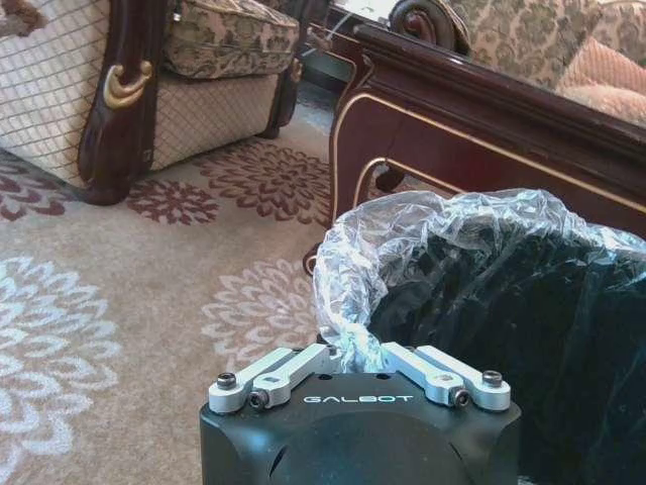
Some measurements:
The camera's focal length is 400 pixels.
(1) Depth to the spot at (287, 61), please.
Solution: 125.0 cm
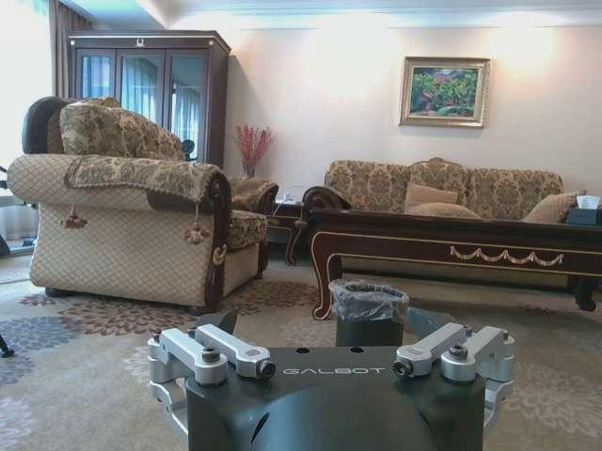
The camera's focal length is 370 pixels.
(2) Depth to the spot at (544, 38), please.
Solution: 341.5 cm
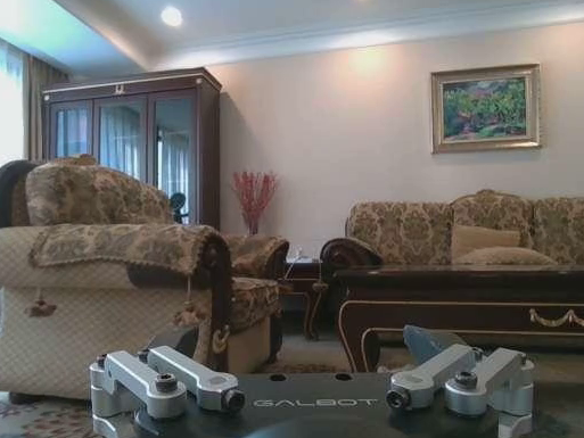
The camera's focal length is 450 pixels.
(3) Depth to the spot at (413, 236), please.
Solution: 328.9 cm
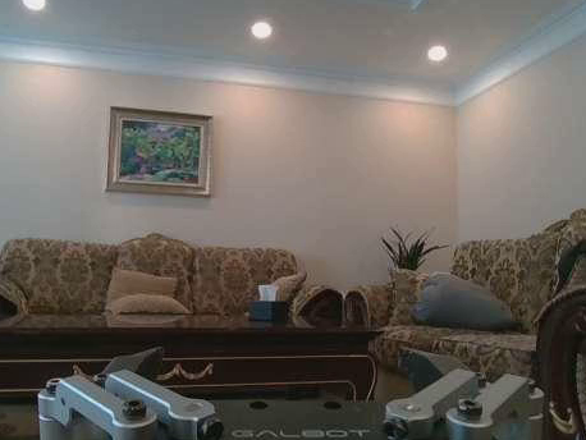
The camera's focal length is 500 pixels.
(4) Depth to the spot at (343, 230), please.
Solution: 419.3 cm
